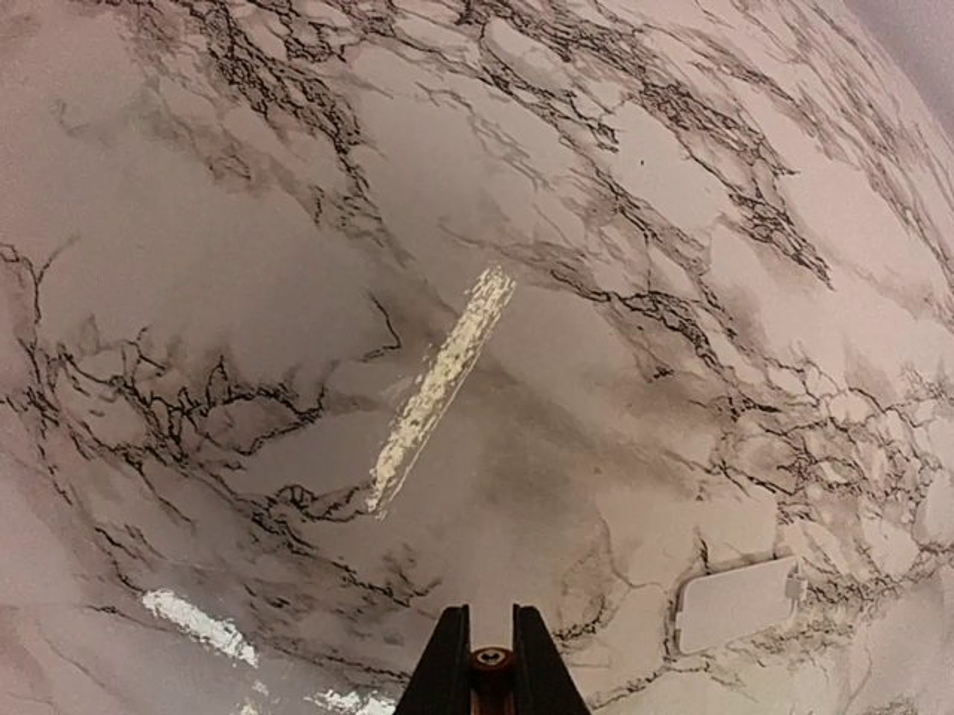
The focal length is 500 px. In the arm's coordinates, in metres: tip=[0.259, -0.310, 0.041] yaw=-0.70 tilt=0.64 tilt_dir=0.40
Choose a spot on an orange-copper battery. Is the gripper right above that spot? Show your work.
Orange-copper battery: pixel (492, 660)
Spot straight below the gripper: (449, 583)
Offset right in the image ≈ -0.004 m
Offset up in the image ≈ -0.002 m
Image right, in the arm's axes = (cos(yaw), sin(yaw)) = (cos(-0.70), sin(-0.70)) = (0.765, -0.644)
Image up, in the arm's axes = (-sin(yaw), cos(yaw)) = (0.644, 0.765)
Move = offset right · image right + offset up · image up = -0.004 · (0.765, -0.644) + (-0.002) · (0.644, 0.765) = (-0.004, 0.001) m
Target = tip + move = (0.259, -0.310) + (-0.004, 0.001) = (0.255, -0.309) m
Length of the move = √((-0.004)² + 0.001²) = 0.004 m
Lined up (within 0.02 m)? 0.004 < 0.02, so yes
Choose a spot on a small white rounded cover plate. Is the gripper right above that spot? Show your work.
Small white rounded cover plate: pixel (735, 604)
Spot straight below the gripper: (449, 583)
Offset right in the image ≈ 0.102 m
Offset up in the image ≈ -0.025 m
Image right, in the arm's axes = (cos(yaw), sin(yaw)) = (cos(-0.70), sin(-0.70)) = (0.765, -0.644)
Image up, in the arm's axes = (-sin(yaw), cos(yaw)) = (0.644, 0.765)
Move = offset right · image right + offset up · image up = 0.102 · (0.765, -0.644) + (-0.025) · (0.644, 0.765) = (0.062, -0.085) m
Target = tip + move = (0.259, -0.310) + (0.062, -0.085) = (0.321, -0.395) m
Length of the move = √(0.062² + (-0.085)²) = 0.105 m
Lined up (within 0.02 m)? 0.105 ≥ 0.02, so no
